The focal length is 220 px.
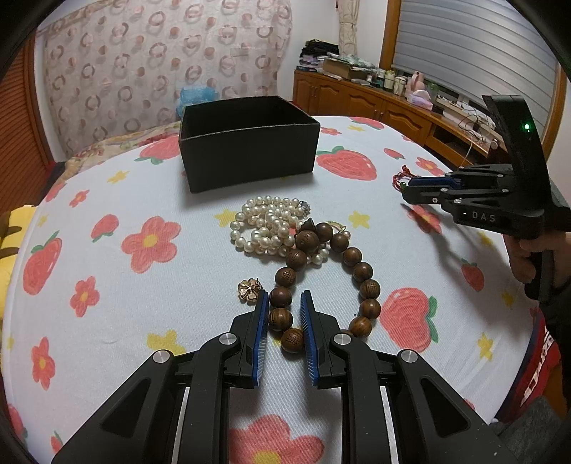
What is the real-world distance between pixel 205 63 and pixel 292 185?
6.639ft

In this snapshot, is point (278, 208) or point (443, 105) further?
point (443, 105)

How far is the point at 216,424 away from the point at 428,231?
0.731 feet

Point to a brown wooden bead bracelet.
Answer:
(321, 278)

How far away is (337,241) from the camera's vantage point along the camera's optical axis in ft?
0.491

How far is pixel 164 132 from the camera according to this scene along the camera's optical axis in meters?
0.975

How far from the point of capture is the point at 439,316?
0.127 m

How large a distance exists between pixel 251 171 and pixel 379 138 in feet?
0.859

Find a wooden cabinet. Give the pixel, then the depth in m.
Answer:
[375,104], 1.184 m

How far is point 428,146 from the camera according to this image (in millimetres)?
993

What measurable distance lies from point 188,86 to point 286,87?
0.983m

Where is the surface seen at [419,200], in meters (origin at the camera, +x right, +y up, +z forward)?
(0.134, 0.042, 0.186)

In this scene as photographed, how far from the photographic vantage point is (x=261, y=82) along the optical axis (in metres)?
1.677

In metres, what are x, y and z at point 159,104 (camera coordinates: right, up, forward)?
(-1.107, 1.221, 1.414)

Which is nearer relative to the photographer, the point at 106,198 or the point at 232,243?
the point at 232,243

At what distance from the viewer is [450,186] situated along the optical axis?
171 mm

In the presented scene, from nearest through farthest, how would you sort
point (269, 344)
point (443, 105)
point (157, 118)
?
point (269, 344) → point (443, 105) → point (157, 118)

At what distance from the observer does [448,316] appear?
0.415ft

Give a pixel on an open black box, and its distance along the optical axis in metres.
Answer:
(246,143), 0.173 metres

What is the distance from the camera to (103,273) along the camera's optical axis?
129 mm

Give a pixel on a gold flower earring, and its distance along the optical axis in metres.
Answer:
(249, 290), 0.131 metres
